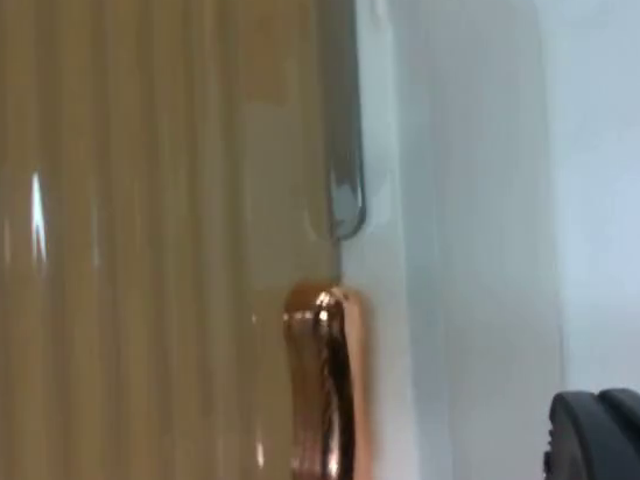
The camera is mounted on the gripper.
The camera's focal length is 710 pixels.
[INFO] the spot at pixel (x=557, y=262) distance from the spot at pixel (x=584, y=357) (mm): 33
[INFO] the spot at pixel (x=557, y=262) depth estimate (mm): 252
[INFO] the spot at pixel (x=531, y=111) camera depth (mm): 255
